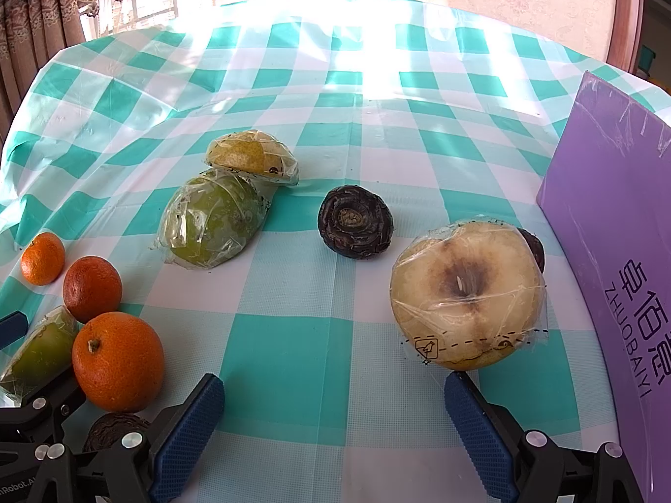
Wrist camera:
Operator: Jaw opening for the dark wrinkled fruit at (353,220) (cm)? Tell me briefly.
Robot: Best guess: 4 cm.
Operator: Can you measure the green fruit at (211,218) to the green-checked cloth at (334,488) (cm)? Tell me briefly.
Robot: Somewhere around 14 cm.
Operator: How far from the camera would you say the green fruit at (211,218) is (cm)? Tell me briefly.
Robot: It's about 14 cm away.
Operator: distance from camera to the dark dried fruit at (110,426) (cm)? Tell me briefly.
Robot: Approximately 8 cm.
